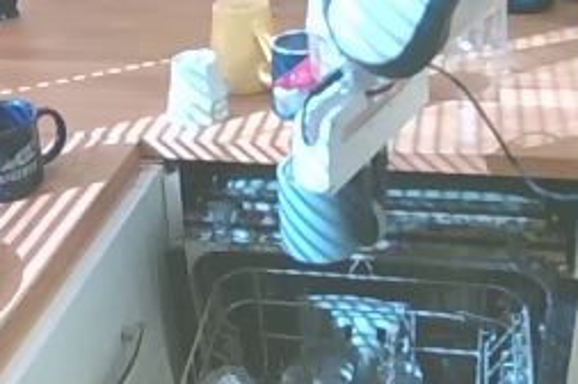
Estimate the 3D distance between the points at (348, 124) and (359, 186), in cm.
8.4
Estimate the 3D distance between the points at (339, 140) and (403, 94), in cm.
12.1
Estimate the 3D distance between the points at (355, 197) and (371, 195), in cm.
1.5
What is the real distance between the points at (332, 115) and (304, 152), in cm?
3.9
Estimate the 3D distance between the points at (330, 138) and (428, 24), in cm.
16.7
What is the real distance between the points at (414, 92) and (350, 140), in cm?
13.0
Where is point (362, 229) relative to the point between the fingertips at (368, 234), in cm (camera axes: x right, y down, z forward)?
-0.9, -0.6, -1.3
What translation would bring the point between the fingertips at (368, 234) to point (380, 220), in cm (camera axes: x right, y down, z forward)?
0.9, -1.4, -0.8
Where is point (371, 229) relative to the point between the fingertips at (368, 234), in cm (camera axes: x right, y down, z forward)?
-0.2, -0.7, -2.1
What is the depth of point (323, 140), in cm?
75.3
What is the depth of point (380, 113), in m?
0.830
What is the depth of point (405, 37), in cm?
62.9
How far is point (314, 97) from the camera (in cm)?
75.3
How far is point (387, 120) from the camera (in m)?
0.843
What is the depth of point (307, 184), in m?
0.775
